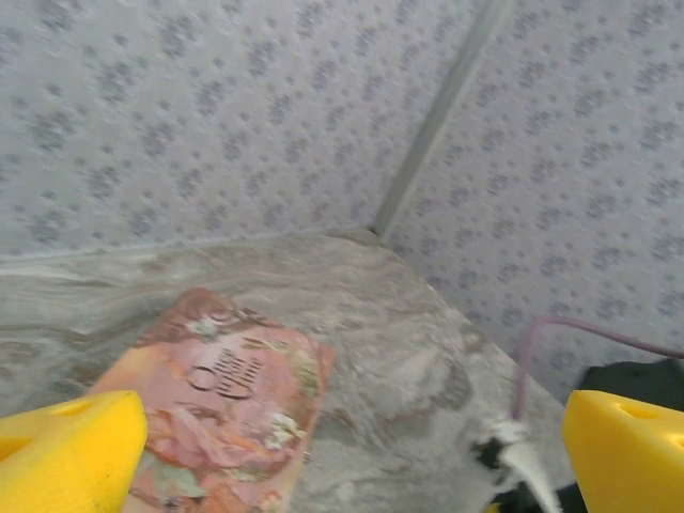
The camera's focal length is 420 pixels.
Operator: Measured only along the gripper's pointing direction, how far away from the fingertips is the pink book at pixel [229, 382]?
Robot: 22.7 centimetres
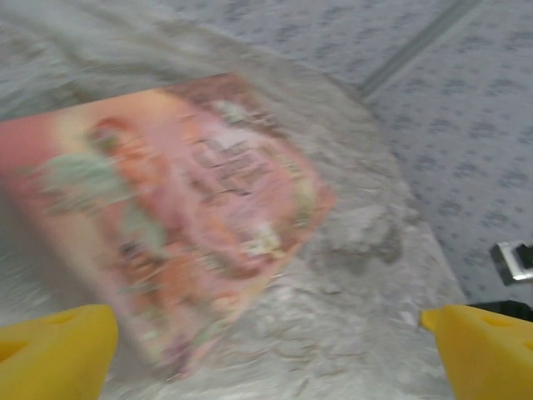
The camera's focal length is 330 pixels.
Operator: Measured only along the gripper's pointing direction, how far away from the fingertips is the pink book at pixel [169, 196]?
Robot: 13.7 centimetres
